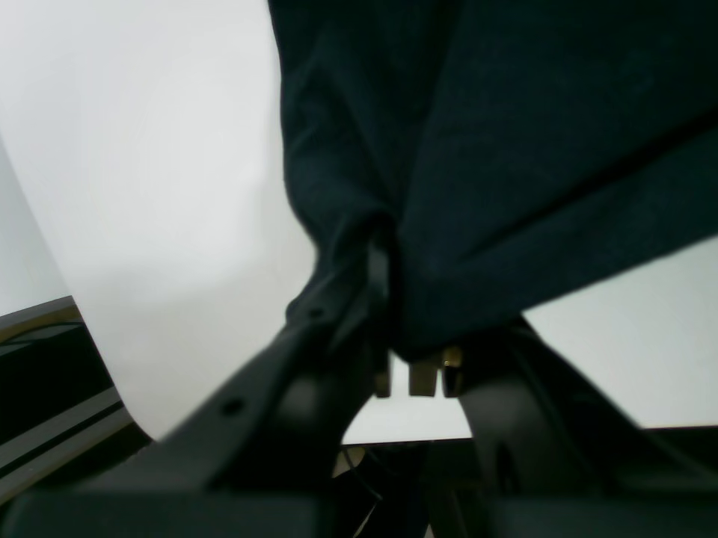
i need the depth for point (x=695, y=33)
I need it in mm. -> 106 mm
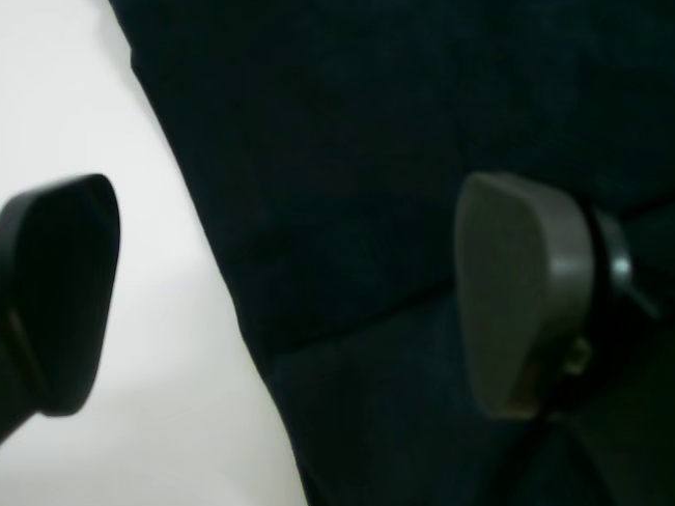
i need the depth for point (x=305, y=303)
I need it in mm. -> 172 mm
